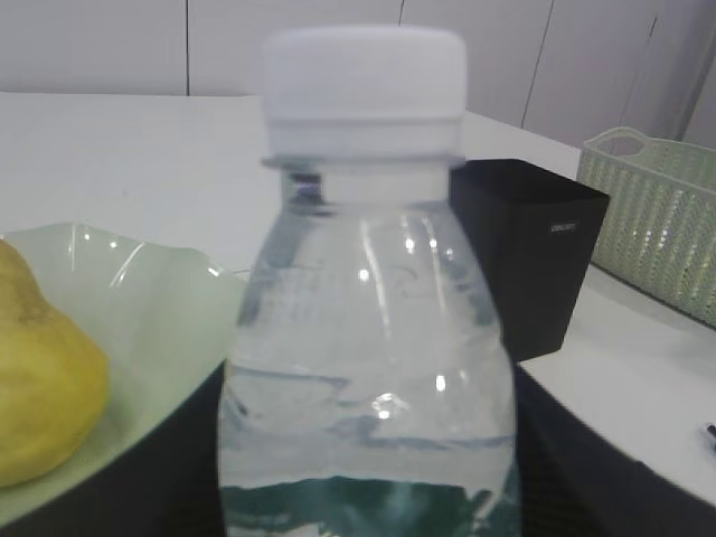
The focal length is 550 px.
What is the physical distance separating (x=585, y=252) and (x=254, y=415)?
0.272 m

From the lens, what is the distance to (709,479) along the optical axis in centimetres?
26.0

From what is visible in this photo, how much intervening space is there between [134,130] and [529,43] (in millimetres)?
886

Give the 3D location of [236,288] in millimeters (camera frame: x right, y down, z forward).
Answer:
(-57, 18, 259)

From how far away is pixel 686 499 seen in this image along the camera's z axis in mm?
69

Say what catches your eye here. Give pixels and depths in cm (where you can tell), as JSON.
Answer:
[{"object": "pear", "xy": [39, 370], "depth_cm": 19.0}, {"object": "water bottle", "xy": [364, 291]}]

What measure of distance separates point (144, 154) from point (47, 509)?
533 mm

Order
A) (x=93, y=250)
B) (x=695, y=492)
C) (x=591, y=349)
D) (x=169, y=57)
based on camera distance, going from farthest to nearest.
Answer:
(x=169, y=57) > (x=591, y=349) > (x=93, y=250) > (x=695, y=492)

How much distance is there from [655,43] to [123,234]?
55.76 inches

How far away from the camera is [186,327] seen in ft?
0.863

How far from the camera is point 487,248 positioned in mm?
285

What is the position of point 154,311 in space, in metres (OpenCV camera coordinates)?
(-0.102, 0.031, 0.278)

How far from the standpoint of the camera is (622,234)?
432 mm

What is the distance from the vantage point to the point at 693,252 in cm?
38.5

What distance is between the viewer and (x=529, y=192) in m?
0.300

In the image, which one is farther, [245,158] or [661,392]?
[245,158]

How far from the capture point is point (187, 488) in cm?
7.5

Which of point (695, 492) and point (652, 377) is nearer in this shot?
point (695, 492)
